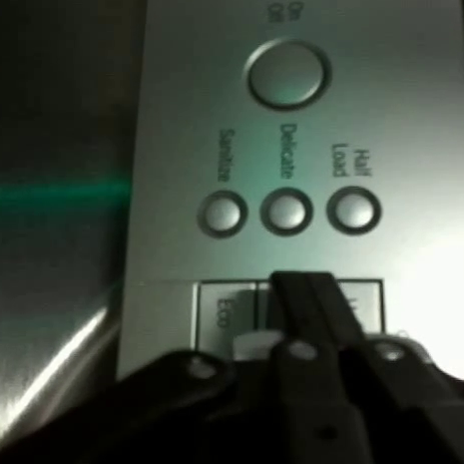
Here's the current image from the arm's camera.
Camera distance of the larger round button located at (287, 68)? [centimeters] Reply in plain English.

Seen from the camera, the larger round button located at (287, 68) lies at a depth of 20.4 centimeters.

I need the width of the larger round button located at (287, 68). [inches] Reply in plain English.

The larger round button located at (287, 68) has a width of 0.8 inches.

